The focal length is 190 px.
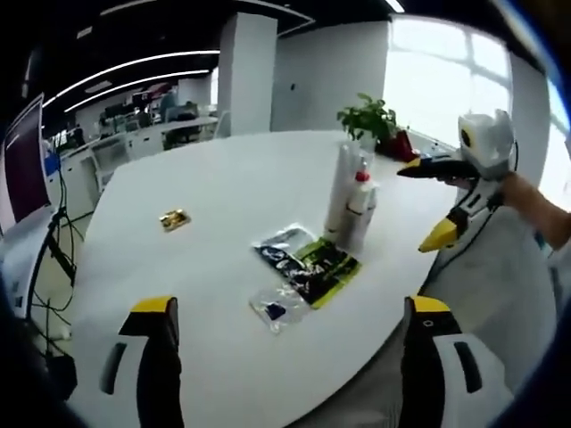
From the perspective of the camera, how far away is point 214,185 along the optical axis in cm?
51.8

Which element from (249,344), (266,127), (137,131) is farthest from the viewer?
(266,127)

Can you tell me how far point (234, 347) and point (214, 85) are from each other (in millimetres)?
6347

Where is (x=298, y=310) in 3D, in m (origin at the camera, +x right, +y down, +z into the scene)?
(0.012, 0.129, 0.229)

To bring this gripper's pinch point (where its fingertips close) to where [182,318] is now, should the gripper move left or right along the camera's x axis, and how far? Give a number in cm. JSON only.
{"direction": "left", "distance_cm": 14.1}

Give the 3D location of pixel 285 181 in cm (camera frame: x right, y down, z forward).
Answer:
(-1.3, -9.6, 55.7)

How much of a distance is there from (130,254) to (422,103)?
2717 millimetres

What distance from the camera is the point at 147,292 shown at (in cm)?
21.5

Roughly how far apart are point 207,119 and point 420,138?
276.1 centimetres

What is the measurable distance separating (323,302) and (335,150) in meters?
0.861

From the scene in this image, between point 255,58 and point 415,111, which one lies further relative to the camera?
point 255,58

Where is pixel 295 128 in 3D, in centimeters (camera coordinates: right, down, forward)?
(12.2, -162.0, 335.1)

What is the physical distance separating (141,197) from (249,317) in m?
0.490

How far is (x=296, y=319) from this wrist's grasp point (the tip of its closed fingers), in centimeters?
12.8

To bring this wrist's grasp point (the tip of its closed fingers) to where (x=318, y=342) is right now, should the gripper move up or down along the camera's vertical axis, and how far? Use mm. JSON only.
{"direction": "down", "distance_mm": 107}

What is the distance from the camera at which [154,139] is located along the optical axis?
1.659m

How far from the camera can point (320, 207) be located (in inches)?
17.72

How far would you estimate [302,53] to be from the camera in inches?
98.29

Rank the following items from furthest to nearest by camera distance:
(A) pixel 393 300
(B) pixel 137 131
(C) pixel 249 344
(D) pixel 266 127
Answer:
1. (D) pixel 266 127
2. (B) pixel 137 131
3. (A) pixel 393 300
4. (C) pixel 249 344

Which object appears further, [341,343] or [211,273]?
[211,273]

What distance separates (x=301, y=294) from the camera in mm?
248

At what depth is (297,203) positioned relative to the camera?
0.456m

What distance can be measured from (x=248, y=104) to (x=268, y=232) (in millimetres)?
2870

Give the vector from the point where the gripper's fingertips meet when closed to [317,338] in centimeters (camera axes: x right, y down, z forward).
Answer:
(3.7, 10.4, 7.2)

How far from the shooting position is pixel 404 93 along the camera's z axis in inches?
66.34

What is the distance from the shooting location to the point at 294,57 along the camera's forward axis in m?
2.630
